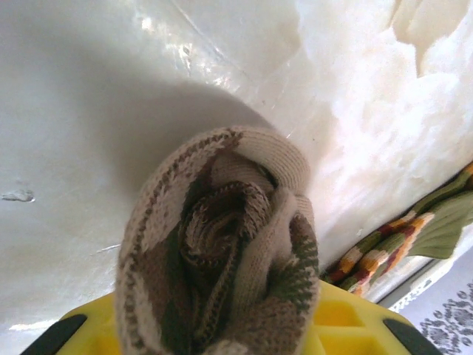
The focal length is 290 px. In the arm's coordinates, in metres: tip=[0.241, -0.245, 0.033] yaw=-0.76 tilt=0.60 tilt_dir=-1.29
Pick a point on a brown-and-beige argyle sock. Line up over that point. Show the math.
Brown-and-beige argyle sock: at (222, 251)
Where the gripper would land: (204, 238)
Gap right in the image ~ -0.003 m
Gap up in the image ~ 0.022 m (measured parallel to the ground, though from here the point appears below the landing spot)
Image right, in the arm's axes = (cos(yaw), sin(yaw)) = (cos(-0.76), sin(-0.76)) = (0.725, -0.689)
Image up, in the arm's axes = (-sin(yaw), cos(yaw)) = (0.689, 0.725)
Move = gap right * image right + gap up * image up = -0.003 * (0.725, -0.689) + 0.022 * (0.689, 0.725) = (0.013, 0.018) m
New position = tip + move = (0.241, -0.245) + (0.013, 0.018) = (0.254, -0.227) m
Distance to move = sqrt(0.013**2 + 0.018**2) = 0.022 m
Lined up to begin with (within 0.02 m)? 0.022 >= 0.02, so no
